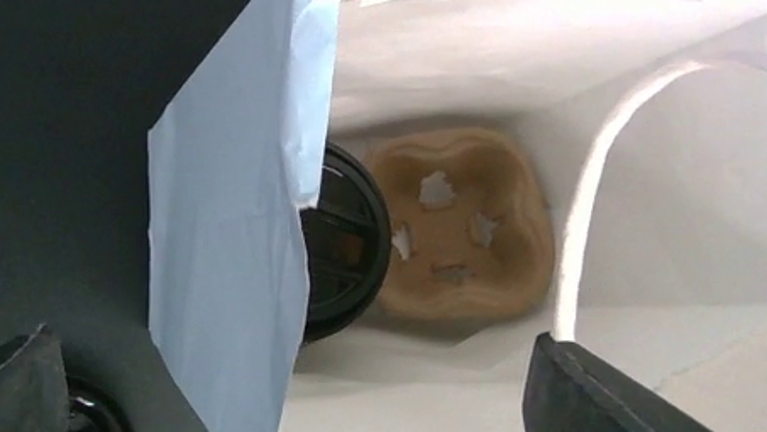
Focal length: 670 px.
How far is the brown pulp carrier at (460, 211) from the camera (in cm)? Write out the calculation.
Real size: about 10.8 cm
Opposite edges: (452, 127), (471, 324)
Apparent size = sqrt((471 - 452)^2 + (324 - 127)^2) = 198 px
Depth = focal length * real size / apparent size = 670 * 10.8 / 198 = 36.5 cm
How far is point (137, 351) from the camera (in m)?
0.36
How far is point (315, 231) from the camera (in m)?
0.29
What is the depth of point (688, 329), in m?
0.25
